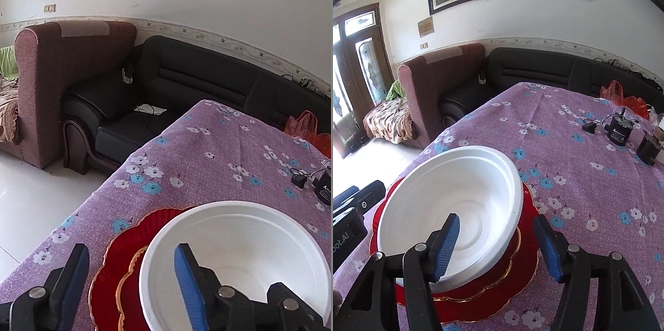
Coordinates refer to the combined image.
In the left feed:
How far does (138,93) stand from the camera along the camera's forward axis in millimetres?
1439

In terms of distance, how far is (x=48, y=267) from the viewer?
0.573 ft

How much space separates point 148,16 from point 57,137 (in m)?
1.202

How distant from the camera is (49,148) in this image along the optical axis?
4.186ft

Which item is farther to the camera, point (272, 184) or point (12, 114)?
point (12, 114)

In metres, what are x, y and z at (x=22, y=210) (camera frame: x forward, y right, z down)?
(1.058, -0.799, 0.240)

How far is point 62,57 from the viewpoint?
1008 millimetres

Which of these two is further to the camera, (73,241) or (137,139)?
(137,139)

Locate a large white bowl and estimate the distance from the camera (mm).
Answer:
[242,258], 185 mm

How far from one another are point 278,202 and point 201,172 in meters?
0.152

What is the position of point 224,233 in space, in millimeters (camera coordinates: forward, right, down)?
(186, 53, 58)

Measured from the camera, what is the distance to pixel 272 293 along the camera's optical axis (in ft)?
0.262

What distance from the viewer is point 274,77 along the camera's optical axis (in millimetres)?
1320

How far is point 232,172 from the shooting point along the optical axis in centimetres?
38.8

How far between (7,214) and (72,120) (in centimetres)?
66.4

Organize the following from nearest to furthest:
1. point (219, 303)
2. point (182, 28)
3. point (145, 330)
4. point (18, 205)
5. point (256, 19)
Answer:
point (219, 303) < point (145, 330) < point (18, 205) < point (256, 19) < point (182, 28)

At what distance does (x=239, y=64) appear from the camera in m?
1.364

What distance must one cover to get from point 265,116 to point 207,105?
877 millimetres
